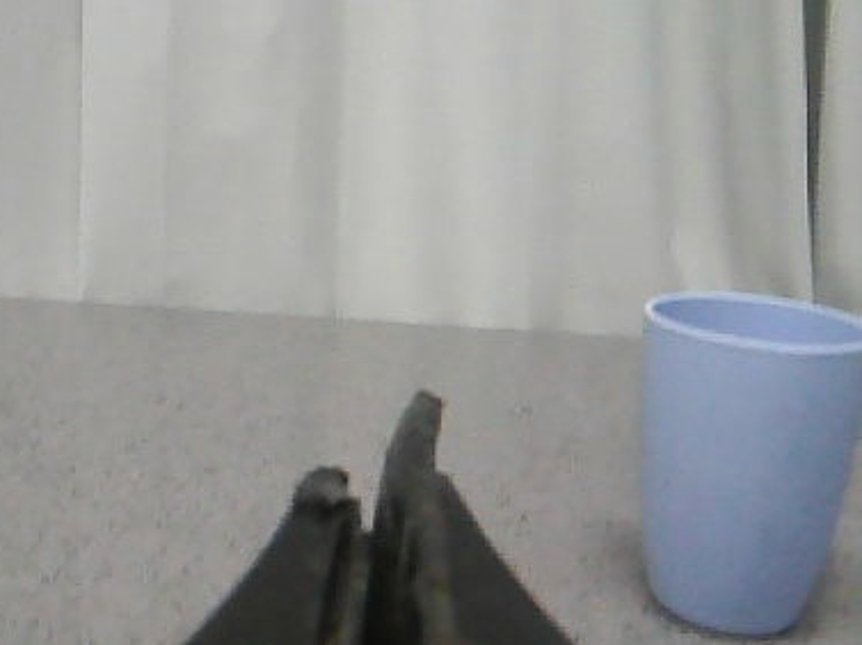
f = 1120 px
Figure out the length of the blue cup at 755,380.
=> 12.4 cm
